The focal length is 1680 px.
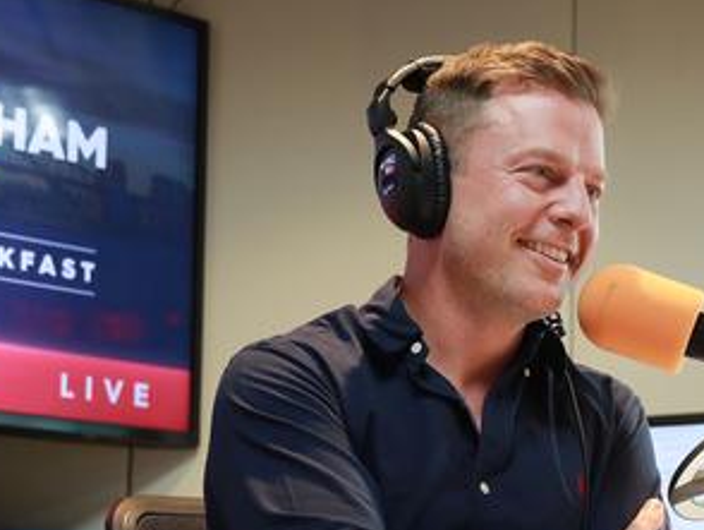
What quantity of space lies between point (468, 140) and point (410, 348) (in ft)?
0.77

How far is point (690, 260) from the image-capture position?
289 cm

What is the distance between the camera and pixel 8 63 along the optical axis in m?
2.71

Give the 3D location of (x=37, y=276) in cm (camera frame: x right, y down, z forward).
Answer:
(-50, 2, 267)

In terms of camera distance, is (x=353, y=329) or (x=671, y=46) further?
(x=671, y=46)

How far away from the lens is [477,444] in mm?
1758

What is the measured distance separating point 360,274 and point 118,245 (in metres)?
0.42

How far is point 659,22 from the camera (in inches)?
117

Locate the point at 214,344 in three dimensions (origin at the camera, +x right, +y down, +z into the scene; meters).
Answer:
(-0.24, 0.14, 2.87)

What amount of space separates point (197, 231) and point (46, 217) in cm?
28

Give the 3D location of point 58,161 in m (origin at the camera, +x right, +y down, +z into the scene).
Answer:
(-0.47, -0.16, 2.73)

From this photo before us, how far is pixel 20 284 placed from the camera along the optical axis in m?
2.66

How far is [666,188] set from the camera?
9.57 feet

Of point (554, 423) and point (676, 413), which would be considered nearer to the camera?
point (554, 423)

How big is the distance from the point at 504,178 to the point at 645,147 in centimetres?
118

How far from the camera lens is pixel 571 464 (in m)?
1.81

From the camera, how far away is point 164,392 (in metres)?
2.78

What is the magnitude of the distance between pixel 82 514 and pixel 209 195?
0.59m

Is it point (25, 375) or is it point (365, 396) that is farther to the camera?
point (25, 375)

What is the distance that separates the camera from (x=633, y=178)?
9.58 feet

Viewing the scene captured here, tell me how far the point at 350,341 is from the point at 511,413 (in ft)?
0.62
